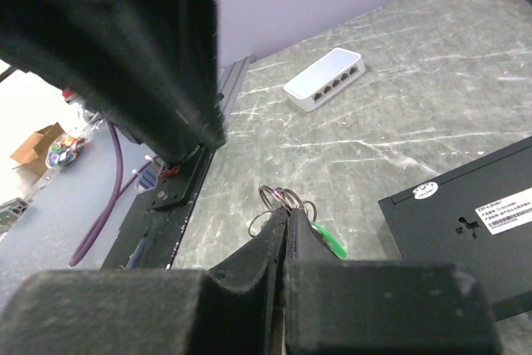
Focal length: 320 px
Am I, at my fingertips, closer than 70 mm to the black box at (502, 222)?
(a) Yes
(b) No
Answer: b
